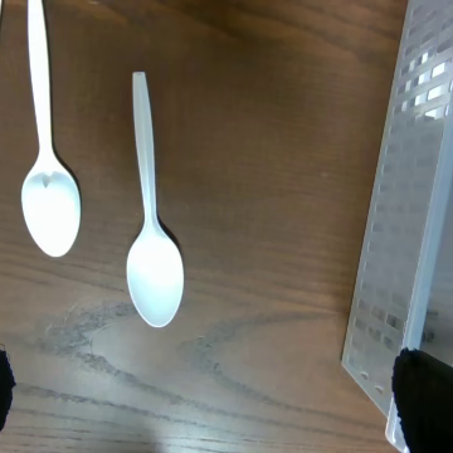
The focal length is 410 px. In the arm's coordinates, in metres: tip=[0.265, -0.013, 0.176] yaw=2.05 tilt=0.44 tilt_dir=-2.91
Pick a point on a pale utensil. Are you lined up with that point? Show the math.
Pale utensil: pixel (154, 269)
Where the gripper would land: (165, 267)
Offset right in the picture ≈ -0.008 m
Offset up in the picture ≈ -0.002 m
Picture right, in the arm's axes = (cos(yaw), sin(yaw)) = (cos(2.05), sin(2.05)) = (-0.461, 0.887)
Picture up, in the arm's axes = (-sin(yaw), cos(yaw)) = (-0.887, -0.461)
Move = offset right · picture right + offset up · picture up = -0.008 · (-0.461, 0.887) + (-0.002) · (-0.887, -0.461) = (0.005, -0.006) m
Target = tip + move = (0.265, -0.013) + (0.005, -0.006) = (0.270, -0.019) m
Distance to move = √(0.005² + (-0.006)²) = 0.008 m
Lined up (within 0.02 m)? 0.008 < 0.02, so yes
